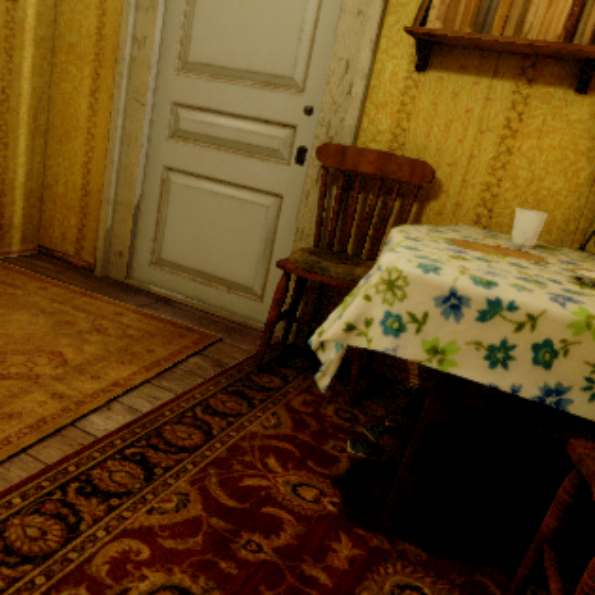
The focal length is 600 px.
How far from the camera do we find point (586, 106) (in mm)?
2680

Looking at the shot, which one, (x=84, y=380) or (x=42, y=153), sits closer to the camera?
(x=84, y=380)

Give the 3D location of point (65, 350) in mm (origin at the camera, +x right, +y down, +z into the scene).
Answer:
(-1059, 240, 2655)

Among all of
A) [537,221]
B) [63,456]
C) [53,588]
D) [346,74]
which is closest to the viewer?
[53,588]

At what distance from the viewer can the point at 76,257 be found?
3947 millimetres

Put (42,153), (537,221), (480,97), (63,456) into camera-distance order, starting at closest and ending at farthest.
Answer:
(63,456) → (537,221) → (480,97) → (42,153)

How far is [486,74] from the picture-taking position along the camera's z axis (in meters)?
2.81

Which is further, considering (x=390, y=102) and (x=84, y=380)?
(x=390, y=102)

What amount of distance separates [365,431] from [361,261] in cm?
81

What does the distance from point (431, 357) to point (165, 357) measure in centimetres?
155

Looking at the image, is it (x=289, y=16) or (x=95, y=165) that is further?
(x=95, y=165)

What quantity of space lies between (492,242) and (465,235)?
11 centimetres

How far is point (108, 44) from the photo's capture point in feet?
11.7

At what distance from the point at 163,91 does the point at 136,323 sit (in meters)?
1.40

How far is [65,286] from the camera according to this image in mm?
3487

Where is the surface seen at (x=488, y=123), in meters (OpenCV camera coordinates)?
(0.85, -0.78, 2.84)

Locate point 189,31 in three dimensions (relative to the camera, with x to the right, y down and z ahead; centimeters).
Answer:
(-62, -150, 340)

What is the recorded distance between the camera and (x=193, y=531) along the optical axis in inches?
67.3

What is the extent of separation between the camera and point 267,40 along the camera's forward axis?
3227mm

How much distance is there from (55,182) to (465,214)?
103 inches

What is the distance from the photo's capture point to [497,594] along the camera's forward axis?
5.78 ft

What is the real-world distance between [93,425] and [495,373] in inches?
54.9

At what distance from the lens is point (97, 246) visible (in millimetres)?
3793
